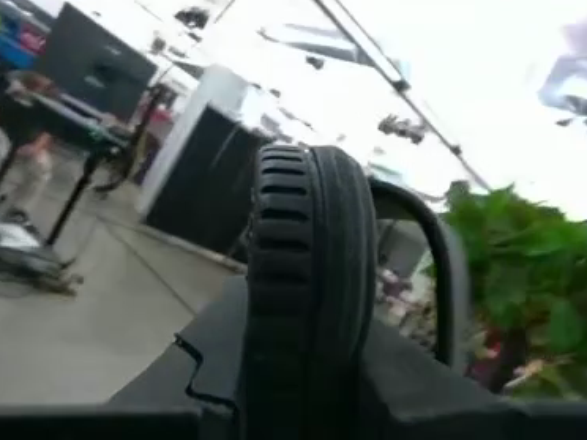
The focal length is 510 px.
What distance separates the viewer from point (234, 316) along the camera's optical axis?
0.275ft

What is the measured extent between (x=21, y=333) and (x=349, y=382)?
264.3 cm

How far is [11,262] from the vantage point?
266.8 centimetres

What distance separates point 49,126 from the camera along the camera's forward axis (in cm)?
279.5

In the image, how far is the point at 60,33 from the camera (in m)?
2.711

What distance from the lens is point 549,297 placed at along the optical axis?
0.469m

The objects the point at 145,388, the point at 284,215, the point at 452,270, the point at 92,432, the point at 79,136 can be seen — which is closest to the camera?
the point at 92,432

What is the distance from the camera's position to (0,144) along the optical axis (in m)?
2.817

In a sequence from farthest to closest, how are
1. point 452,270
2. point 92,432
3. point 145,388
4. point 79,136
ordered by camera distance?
point 79,136, point 452,270, point 145,388, point 92,432

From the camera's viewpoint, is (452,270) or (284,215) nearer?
(284,215)

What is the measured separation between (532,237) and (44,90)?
291.2cm

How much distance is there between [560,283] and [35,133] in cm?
293.5

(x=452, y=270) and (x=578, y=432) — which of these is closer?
(x=578, y=432)

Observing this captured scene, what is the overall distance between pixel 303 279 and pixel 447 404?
0.026 meters

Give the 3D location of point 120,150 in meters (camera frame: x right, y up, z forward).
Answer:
(-1.078, 0.432, 3.069)

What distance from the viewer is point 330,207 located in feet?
0.272

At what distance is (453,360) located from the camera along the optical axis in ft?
0.379

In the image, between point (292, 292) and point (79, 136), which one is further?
point (79, 136)

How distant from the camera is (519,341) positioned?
475 mm

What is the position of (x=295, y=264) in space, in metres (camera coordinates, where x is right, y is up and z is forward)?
(0.000, -0.007, 0.078)

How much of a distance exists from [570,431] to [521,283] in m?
0.471

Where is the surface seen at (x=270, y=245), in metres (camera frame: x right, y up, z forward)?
(-0.004, -0.004, 0.080)

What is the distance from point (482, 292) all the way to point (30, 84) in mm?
2901
